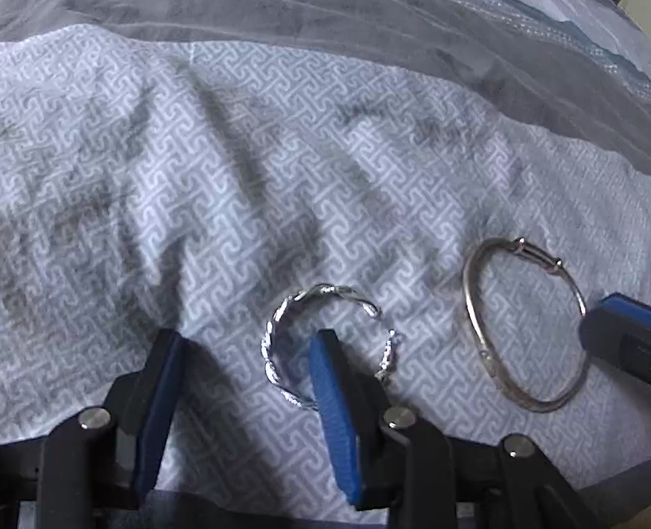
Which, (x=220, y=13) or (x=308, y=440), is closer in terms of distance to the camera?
(x=308, y=440)

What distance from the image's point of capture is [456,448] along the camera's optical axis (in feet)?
0.256

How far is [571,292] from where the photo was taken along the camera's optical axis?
0.515 feet

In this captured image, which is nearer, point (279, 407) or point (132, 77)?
point (279, 407)

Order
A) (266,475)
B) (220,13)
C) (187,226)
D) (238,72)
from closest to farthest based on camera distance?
(266,475)
(187,226)
(238,72)
(220,13)

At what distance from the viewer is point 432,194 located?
15.2cm

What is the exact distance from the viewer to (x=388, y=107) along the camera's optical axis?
0.551 ft

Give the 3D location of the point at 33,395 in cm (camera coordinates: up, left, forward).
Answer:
(-3.5, 7.1, 8.1)

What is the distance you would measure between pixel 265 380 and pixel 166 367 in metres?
0.026

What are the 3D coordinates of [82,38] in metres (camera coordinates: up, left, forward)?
(0.100, 0.103, 0.138)

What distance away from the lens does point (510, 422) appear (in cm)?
12.0

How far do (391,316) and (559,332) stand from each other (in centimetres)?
7.8

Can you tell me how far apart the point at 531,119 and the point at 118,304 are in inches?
8.77

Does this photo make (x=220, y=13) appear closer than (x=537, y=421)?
No

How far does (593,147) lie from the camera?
21.7 cm

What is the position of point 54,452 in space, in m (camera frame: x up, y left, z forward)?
(-0.037, 0.049, 0.059)

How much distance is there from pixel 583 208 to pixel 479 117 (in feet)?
0.244

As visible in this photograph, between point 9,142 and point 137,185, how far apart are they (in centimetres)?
5.5

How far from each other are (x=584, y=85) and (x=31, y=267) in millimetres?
384

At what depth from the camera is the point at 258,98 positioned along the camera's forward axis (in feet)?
0.495

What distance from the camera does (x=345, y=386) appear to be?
93mm

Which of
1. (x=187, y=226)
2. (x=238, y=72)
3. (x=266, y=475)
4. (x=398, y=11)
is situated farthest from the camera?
(x=398, y=11)

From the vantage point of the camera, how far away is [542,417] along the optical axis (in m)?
0.125
